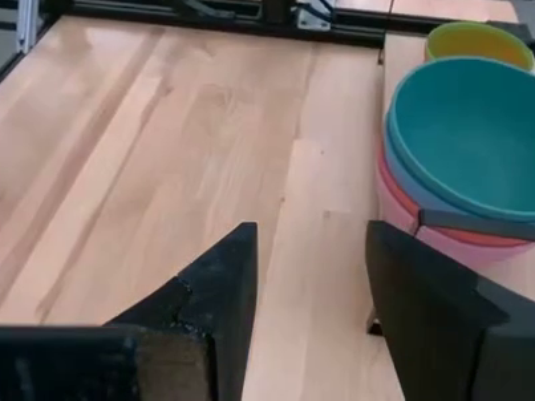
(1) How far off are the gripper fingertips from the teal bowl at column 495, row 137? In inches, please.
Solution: 12.6
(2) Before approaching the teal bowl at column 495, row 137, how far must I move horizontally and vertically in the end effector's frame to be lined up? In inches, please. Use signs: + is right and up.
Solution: (7.2, -2.0)
